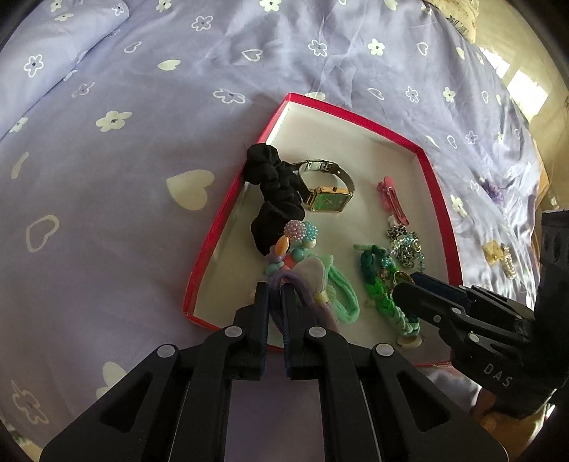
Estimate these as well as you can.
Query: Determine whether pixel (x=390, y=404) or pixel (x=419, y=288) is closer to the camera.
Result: That's pixel (x=390, y=404).
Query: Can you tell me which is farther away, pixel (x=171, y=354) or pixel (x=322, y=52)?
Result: Pixel (x=322, y=52) is the more distant one.
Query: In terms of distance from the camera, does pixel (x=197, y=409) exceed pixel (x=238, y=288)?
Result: no
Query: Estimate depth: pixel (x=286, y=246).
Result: 12.8 centimeters or so.
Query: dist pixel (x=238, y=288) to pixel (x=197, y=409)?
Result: Close to 8.9 centimeters.
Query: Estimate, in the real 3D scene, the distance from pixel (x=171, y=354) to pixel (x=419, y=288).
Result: My estimate is 14.3 centimeters.
